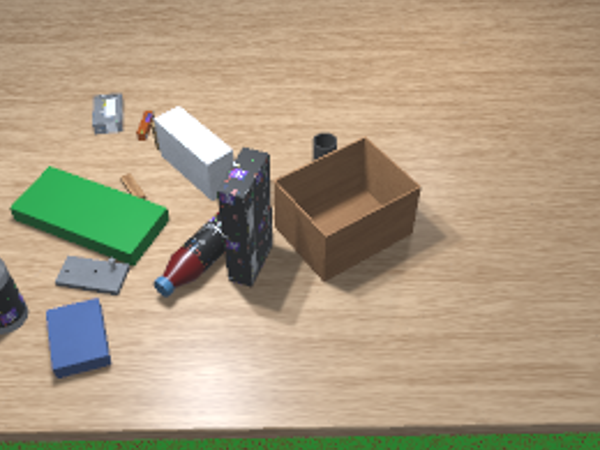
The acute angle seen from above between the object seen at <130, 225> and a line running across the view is 25°.
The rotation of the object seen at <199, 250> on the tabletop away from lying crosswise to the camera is 54°.
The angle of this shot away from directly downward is 42°.
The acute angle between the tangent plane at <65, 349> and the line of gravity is 90°.
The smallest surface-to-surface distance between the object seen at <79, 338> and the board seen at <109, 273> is 1.0in.
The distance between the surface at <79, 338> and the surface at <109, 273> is 5.0in.
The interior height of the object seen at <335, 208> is 4.0in.
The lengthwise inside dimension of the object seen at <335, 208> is 6.6in.
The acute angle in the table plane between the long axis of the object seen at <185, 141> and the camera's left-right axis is 48°.
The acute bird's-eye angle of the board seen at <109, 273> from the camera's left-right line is 11°.
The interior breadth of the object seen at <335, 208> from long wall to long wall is 5.1in.
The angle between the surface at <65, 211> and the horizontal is 0°.
